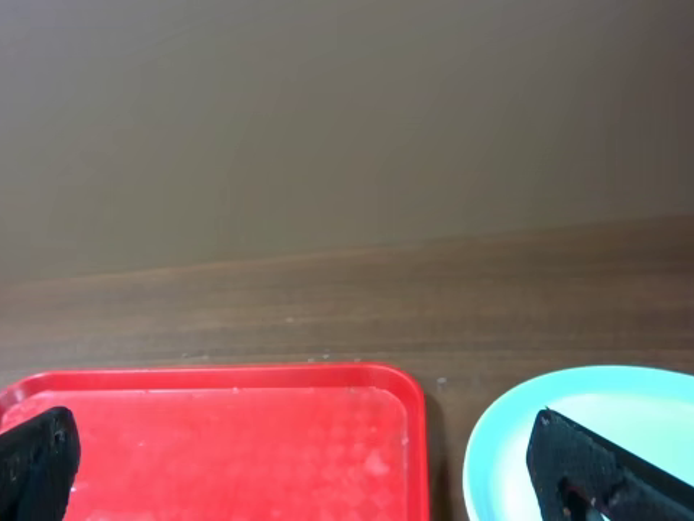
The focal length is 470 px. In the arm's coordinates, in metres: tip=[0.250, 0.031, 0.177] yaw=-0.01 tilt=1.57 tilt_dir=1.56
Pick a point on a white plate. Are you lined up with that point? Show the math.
White plate: at (691, 424)
Going straight down, the gripper lands: below the picture
Gap right in the picture ≈ 0.204 m
Gap up in the picture ≈ 0.142 m
Picture right, in the arm's axes = (cos(yaw), sin(yaw)) = (cos(-0.01), sin(-0.01)) = (1.000, -0.010)
Picture up, in the arm's axes = (-sin(yaw), cos(yaw)) = (0.010, 1.000)
Move = gap right · picture right + gap up · picture up = 0.204 · (1.000, -0.010) + 0.142 · (0.010, 1.000) = (0.205, 0.140) m
New position = tip + move = (0.250, 0.031) + (0.205, 0.140) = (0.455, 0.171) m
Distance to move = √(0.205² + 0.140²) = 0.248 m
Lined up (within 0.02 m)? 0.248 ≥ 0.02, so no
